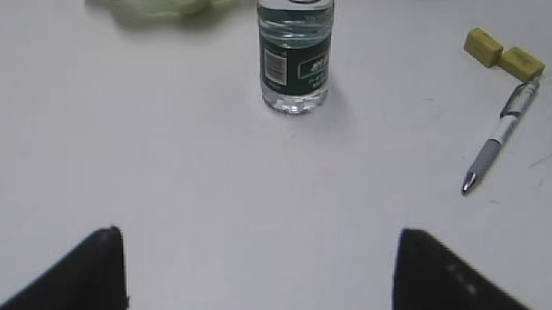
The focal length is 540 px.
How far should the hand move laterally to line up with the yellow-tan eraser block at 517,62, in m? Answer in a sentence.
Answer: Centering the tool tip on the yellow-tan eraser block at 517,62 calls for a sideways translation of 0.231 meters right.
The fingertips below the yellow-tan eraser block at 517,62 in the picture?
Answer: Yes.
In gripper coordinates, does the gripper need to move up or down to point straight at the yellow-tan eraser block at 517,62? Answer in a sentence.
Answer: For pointing at the yellow-tan eraser block at 517,62, the required vertical shift in gripper coordinates is down.
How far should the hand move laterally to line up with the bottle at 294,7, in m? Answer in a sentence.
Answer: Centering the tool tip on the bottle at 294,7 calls for a sideways translation of 0.031 meters right.
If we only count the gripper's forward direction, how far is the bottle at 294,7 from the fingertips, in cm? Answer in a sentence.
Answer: The approach-axis offset between the TCP and the bottle at 294,7 is 29.3 centimeters.
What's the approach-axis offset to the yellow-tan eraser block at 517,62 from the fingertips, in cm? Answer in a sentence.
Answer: The forward distance from the fingertips along the approach axis to the yellow-tan eraser block at 517,62 is 36.5 centimeters.
